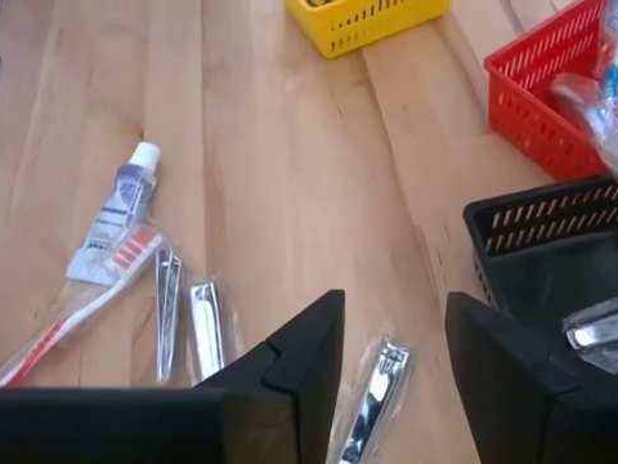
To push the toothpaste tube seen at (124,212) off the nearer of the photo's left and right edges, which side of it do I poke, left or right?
right

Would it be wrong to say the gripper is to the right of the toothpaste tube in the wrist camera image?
no

